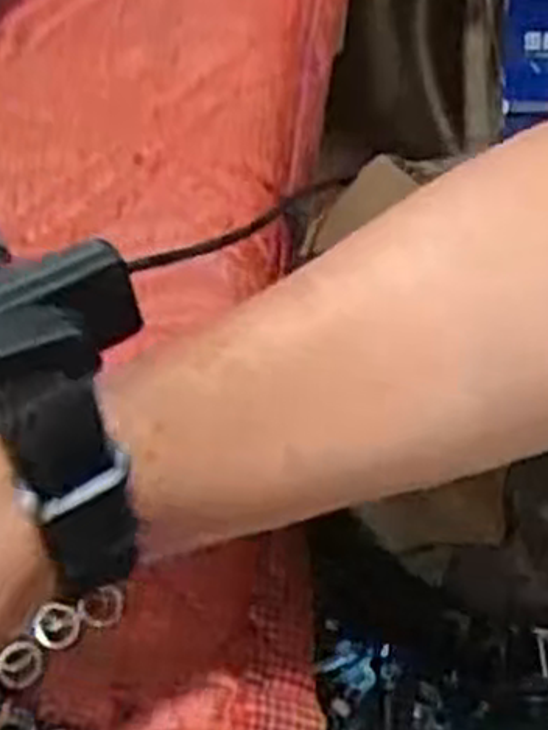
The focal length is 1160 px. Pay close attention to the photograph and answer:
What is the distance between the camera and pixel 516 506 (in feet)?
1.320

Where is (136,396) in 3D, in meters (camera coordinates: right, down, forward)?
(-0.034, 0.008, 0.293)

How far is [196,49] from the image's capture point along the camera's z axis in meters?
0.485

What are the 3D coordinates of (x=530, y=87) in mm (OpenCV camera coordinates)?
(207, -223, 922)

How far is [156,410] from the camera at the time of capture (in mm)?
294

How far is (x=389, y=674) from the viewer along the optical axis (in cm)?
54.0

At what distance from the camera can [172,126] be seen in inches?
18.36

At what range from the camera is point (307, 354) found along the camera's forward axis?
30.5 cm

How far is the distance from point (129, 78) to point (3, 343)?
21.3 cm

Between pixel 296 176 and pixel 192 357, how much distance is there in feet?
0.603

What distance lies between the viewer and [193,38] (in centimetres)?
48.9

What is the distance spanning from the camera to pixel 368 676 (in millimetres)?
538

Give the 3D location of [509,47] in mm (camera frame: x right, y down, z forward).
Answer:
(185, -248, 896)

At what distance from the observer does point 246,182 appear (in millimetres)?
454
